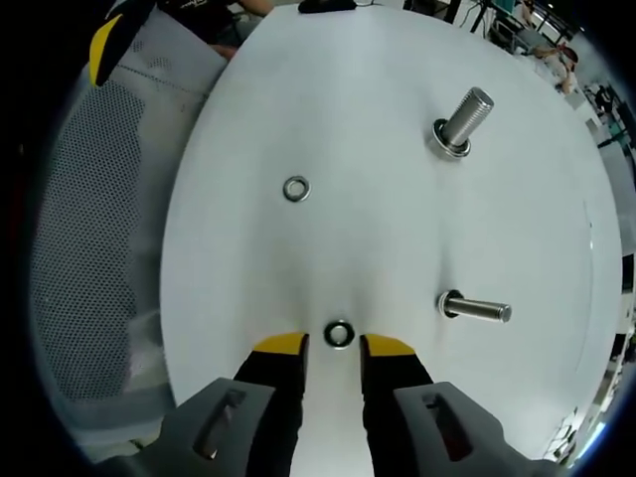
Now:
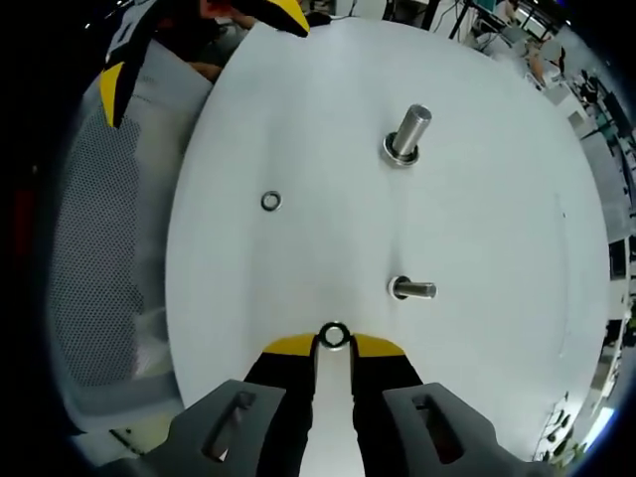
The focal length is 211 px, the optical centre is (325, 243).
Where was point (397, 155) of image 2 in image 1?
[447, 144]
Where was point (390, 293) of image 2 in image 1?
[439, 309]
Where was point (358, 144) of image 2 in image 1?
[401, 129]
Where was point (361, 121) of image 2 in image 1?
[402, 105]
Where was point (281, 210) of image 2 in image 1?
[308, 199]
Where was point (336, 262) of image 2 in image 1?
[377, 270]
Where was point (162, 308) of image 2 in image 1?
[158, 309]
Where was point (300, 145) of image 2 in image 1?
[332, 125]
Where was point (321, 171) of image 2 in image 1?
[359, 156]
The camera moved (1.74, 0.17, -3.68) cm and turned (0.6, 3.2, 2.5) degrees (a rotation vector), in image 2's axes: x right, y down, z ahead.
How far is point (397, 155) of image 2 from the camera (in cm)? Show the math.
In image 1: (447, 144)
Lens distortion: too large to triangulate
Estimated depth ≈ 16.8 cm
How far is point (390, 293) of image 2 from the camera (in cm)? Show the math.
In image 1: (439, 309)
Lens distortion: too large to triangulate
Estimated depth ≈ 16.3 cm
